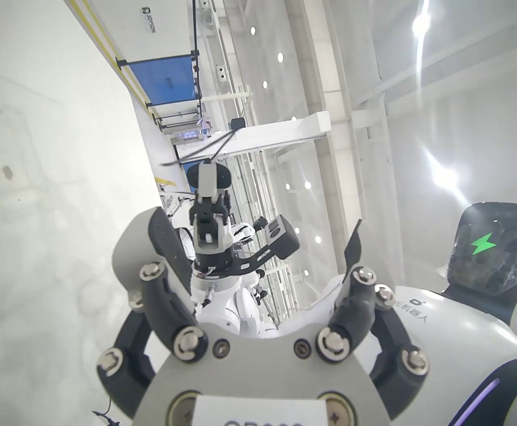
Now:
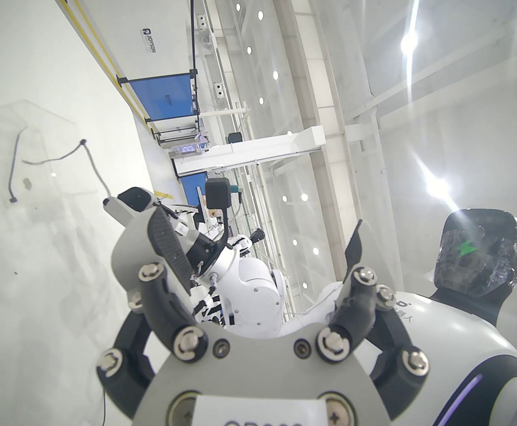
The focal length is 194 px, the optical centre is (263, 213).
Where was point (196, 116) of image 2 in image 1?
[198, 100]
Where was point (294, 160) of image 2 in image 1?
[298, 147]
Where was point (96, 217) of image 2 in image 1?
[88, 208]
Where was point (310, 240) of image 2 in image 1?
[313, 228]
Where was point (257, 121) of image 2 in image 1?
[261, 106]
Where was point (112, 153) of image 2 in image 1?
[107, 138]
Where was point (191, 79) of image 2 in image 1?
[193, 61]
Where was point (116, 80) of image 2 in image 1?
[115, 62]
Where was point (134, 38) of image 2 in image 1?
[134, 18]
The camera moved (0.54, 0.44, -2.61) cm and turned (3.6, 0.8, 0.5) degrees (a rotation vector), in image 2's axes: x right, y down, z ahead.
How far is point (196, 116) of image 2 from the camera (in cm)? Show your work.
Match in image 1: (198, 100)
Lens distortion: small
Without the rotation = (198, 100) rotated by (-3.6, -0.8, -0.5) degrees = (196, 116)
Disparity in x = 196 - 196 = 0 px, too small to triangulate
Depth ~ 427.6 cm
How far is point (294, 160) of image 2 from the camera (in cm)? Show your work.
Match in image 1: (298, 147)
Lens distortion: small
Without the rotation = (298, 147) rotated by (-3.6, -0.8, -0.5) degrees = (294, 160)
Disparity in x = 294 - 294 = 0 px, too small to triangulate
Depth ~ 562.1 cm
